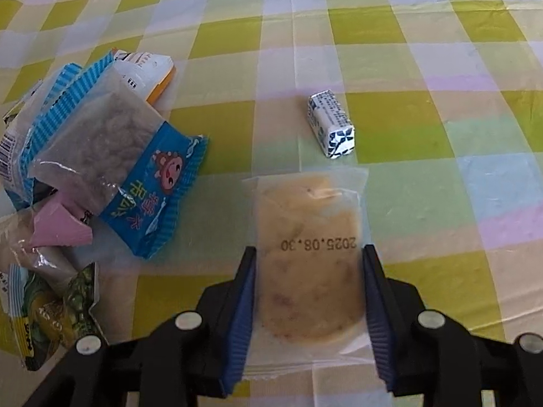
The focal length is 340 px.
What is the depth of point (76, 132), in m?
0.130
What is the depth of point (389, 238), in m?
0.155
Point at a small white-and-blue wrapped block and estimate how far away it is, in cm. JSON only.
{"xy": [332, 123], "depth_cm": 16.9}
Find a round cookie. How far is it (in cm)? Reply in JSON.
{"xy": [310, 279], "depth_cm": 10.7}
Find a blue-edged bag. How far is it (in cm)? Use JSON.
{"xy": [135, 168], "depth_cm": 14.0}
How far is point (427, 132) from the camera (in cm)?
19.1
